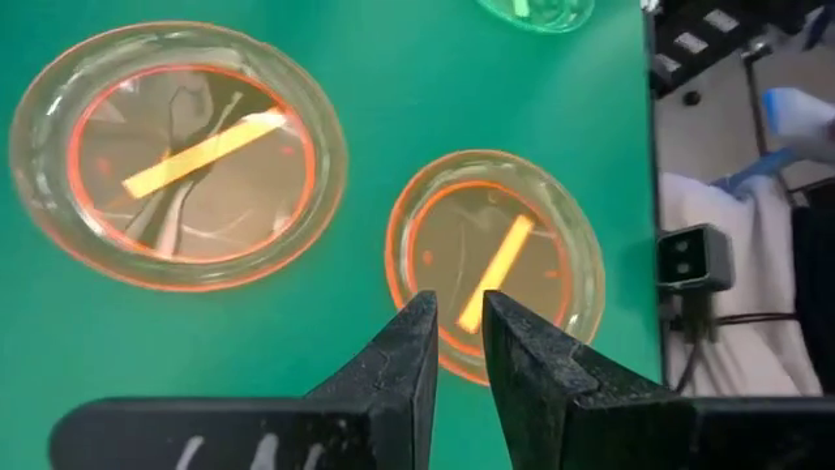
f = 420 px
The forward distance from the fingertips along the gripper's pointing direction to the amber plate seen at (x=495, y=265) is 16.7 cm.
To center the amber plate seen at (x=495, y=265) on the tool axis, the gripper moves 3.9 cm to the right and 5.9 cm down.
